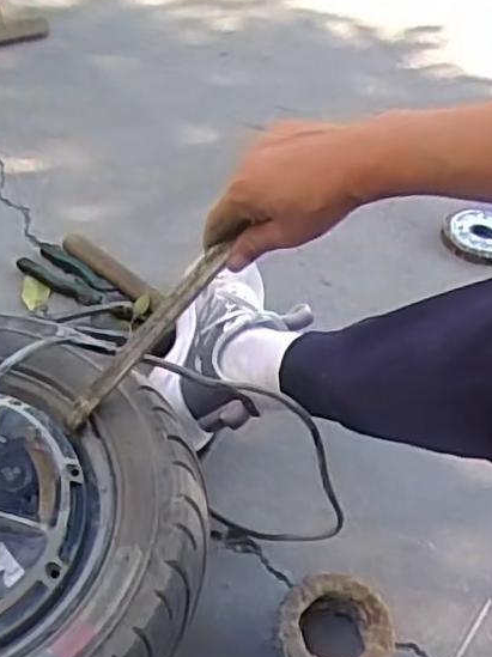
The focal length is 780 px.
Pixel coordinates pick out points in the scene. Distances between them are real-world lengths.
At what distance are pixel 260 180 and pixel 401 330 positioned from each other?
19.7 cm

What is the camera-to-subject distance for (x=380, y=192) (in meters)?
0.488

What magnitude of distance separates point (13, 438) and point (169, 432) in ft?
0.393

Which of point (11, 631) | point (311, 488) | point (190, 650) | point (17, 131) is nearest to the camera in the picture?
point (11, 631)

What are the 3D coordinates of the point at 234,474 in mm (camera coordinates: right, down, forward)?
(-12, 150, 784)

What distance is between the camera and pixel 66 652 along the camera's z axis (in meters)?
0.479

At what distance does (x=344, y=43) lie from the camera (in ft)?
4.723

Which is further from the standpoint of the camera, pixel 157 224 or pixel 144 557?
pixel 157 224

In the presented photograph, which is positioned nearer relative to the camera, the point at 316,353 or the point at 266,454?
the point at 316,353

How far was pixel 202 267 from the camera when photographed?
1.881 feet

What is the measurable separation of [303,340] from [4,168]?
59.9cm

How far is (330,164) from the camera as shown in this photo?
1.615ft

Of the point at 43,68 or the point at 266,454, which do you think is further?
the point at 43,68

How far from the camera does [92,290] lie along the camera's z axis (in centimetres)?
93.8

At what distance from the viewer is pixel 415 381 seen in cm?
59.0

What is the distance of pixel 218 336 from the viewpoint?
2.538ft

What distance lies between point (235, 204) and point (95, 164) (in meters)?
0.659

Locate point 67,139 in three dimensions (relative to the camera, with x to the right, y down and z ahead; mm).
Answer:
(-266, -279, 1167)

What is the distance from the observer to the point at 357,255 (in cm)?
103.3

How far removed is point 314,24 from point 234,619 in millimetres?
1145

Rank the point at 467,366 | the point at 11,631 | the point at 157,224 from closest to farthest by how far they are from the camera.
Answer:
1. the point at 11,631
2. the point at 467,366
3. the point at 157,224

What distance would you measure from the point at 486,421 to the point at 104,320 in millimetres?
479

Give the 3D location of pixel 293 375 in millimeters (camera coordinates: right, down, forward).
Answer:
(41, 42, 685)
